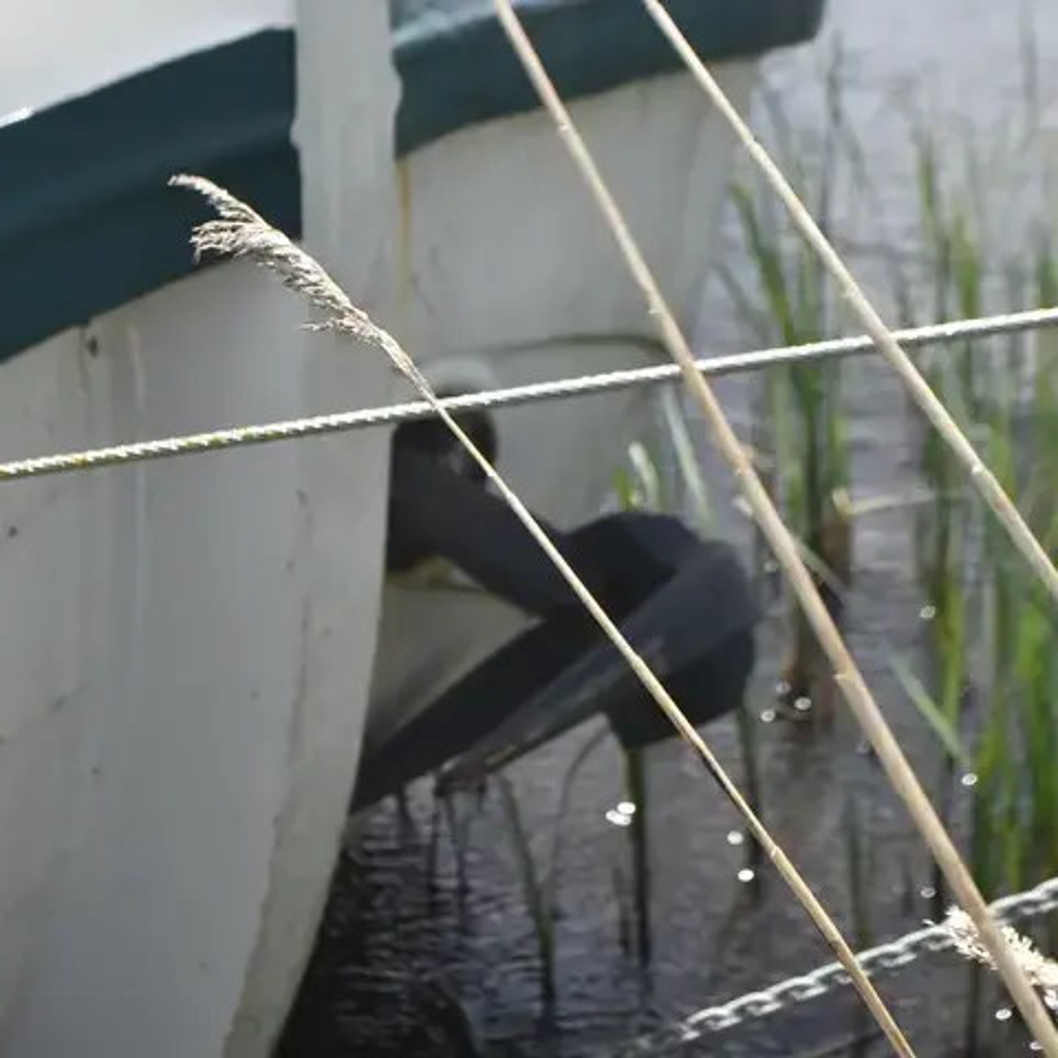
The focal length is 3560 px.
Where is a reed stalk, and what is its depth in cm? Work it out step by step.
Position in the image: (358, 329)
Endpoints: (199, 179), (904, 1052)
Size in pixels = √((904 - 199)² + (1052 - 179)²) = 1122 px
Actual size ≈ 65.0 cm
Distance from the camera = focal length × actual size / size in pixels = 3560 × 65.0 / 1122 = 206.2 cm
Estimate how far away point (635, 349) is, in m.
3.058
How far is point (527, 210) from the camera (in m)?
2.752
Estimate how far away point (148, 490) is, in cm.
251.1
